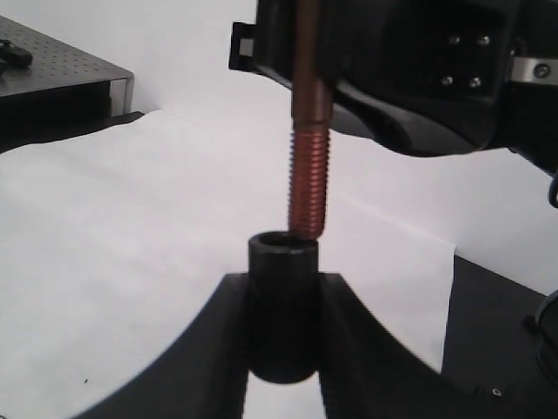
If you measured straight from the point at (322, 175) to the point at (86, 81) with a ruler, what would you get, in centimeters? Answer: I'd say 74.9cm.
I'd like the distance from the camera to the point at (86, 81). Measure in centimeters. Answer: 74.5cm from the camera.
Camera-to-point at (124, 203) range, in centimeters? Answer: The depth is 56.9cm.
How far does the point at (340, 260) sit from the point at (5, 359), in centimeters? Answer: Somewhere around 37.8cm.
What's the range from the camera to the point at (248, 194), in centimeters? Answer: Its depth is about 67.7cm.
does the point at (229, 180) sit closer to the lens than the point at (340, 260) does
True or false? Answer: false
